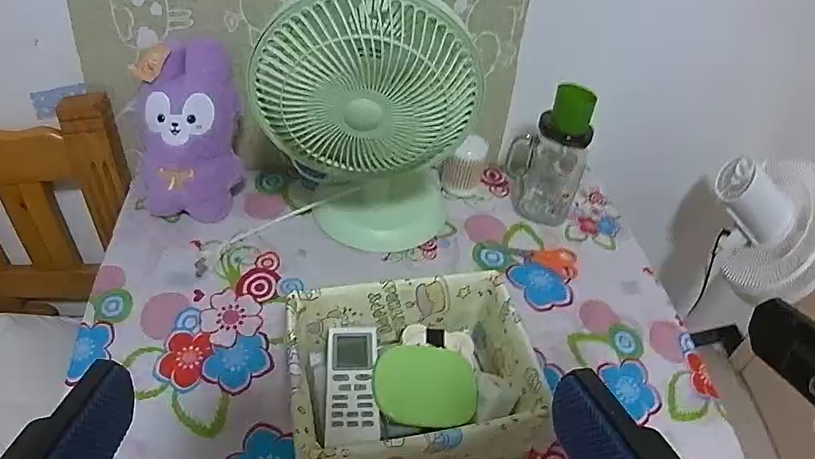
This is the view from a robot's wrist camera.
Need depth of the purple plush rabbit from the camera. Answer in inches. It's roughly 22.7 in from the lens.
How far does the purple plush rabbit extend at its longest in inches? 8.7 in.
Depth to the pale patterned fabric basket, please. Answer in inches. That's 18.3 in.
